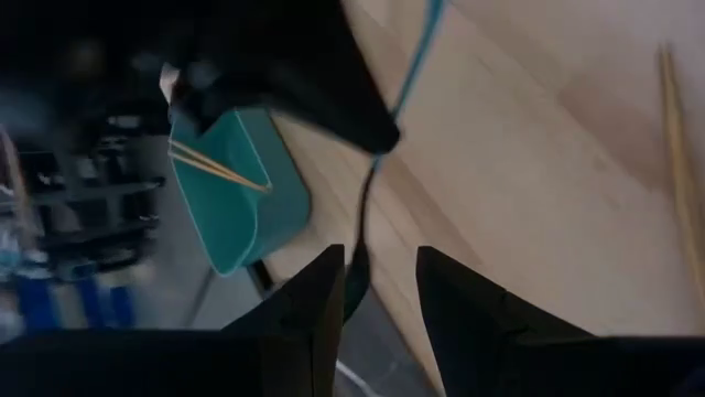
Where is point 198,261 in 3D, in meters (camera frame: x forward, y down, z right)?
(3.001, 0.507, -1.317)

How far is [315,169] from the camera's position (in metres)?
0.38

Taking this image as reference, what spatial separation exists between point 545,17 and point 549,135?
0.227ft

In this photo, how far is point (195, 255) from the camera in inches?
118.69

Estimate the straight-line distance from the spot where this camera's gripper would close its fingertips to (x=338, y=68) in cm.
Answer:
7.5

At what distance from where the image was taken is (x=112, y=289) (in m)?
4.96

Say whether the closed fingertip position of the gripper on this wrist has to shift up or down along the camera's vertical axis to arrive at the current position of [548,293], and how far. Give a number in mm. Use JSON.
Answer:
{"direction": "down", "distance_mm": 42}

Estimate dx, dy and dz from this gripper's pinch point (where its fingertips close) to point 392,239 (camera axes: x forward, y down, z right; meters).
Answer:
(0.214, 0.015, 0.024)

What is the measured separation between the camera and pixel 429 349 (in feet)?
1.03

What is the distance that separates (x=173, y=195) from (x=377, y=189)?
3294mm

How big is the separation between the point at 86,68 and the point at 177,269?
3.72 metres

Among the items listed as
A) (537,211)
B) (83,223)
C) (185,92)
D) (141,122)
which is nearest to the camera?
(185,92)

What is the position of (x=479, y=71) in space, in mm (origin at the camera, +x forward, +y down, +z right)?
(242, -89, 85)

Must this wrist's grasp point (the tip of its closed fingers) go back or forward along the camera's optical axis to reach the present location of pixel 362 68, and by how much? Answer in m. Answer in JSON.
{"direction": "forward", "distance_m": 0.031}

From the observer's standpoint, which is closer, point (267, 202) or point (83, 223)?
point (267, 202)

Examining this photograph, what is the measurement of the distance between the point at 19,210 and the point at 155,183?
3.236 ft

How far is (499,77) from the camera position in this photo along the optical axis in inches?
9.21

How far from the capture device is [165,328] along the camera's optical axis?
3.98 m

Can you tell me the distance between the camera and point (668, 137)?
18.0cm

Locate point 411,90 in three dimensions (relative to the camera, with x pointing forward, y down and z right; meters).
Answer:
(0.284, -0.088, 0.045)

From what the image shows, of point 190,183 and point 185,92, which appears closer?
point 185,92

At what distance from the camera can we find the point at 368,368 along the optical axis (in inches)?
13.12

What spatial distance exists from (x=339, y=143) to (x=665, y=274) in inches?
10.29

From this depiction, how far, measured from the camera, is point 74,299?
4.70m

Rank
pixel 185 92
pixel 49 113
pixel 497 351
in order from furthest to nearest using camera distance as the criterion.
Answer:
pixel 185 92
pixel 49 113
pixel 497 351

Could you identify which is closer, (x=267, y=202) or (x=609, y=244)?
(x=609, y=244)

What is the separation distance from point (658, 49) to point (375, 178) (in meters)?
0.21
